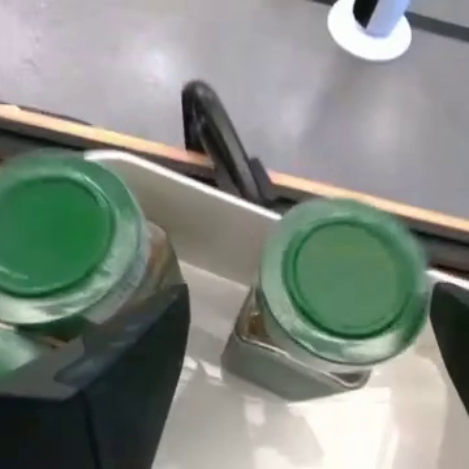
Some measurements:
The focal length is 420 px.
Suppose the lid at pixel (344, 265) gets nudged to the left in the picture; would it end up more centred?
Yes
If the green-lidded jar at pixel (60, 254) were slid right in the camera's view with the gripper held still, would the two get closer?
Yes
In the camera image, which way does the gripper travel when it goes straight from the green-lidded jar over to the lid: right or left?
Right
